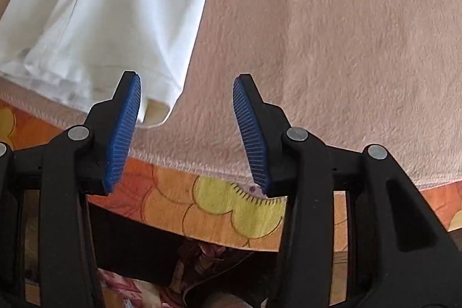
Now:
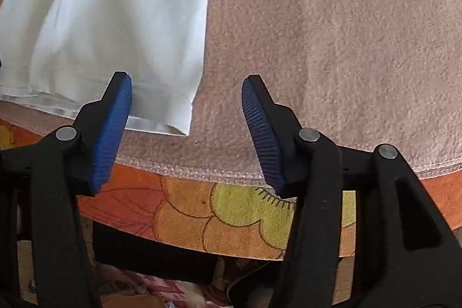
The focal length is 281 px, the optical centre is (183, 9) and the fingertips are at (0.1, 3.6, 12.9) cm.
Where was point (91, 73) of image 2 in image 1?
[92, 64]
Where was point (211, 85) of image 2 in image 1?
[202, 94]
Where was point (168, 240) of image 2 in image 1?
[152, 222]
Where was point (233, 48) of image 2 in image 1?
[225, 67]
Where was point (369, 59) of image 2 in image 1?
[335, 90]
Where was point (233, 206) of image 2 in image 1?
[211, 196]
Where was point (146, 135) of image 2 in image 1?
[144, 129]
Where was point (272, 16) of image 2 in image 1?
[259, 45]
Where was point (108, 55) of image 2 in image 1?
[111, 50]
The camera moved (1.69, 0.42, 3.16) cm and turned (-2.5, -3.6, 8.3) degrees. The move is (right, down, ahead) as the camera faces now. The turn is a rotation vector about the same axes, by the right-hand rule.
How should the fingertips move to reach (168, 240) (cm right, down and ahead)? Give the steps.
In image 1: (152, 222)
Lens distortion: too large to triangulate
Depth ≈ 11.3 cm
Right of the camera ≈ -0.8 cm
Down from the camera ≈ 12.5 cm
From the fingertips = (right, down, depth) − fingertips = (-0.8, 12.5, 11.3) − (0.1, 3.6, 12.9) = (-0.9, 8.9, -1.6) cm
Between the fingers? no
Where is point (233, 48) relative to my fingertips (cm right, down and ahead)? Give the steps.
In image 1: (225, 67)
Lens distortion: small
With the camera's turn undone = (225, 67) rotated by (2.5, 3.6, -8.3) degrees = (250, 47)
Parallax in x = 250 − 233 = 17 px
Pixels from centre = 250 − 183 = 67 px
Depth = (focal length × move right − pixels from centre × move ahead) ÷ parallax = (281 × 1.69 − 67 × 3.16) ÷ 17 = (474.89 − 211.72) ÷ 17 = 263.17 ÷ 17 = 15.5 cm
Right of the camera = (x − centre x) × depth ÷ focal length = (233 − 183) × 15.5 ÷ 281 = 2.8 cm
Down from the camera = (y − centre y) × depth ÷ focal length = (48 − 9) × 15.5 ÷ 281 = 2.2 cm
From the fingertips = (right, down, depth) − fingertips = (2.8, 2.2, 15.5) − (0.1, 3.6, 12.9) = (2.7, -1.4, 2.6) cm
Between the fingers? no
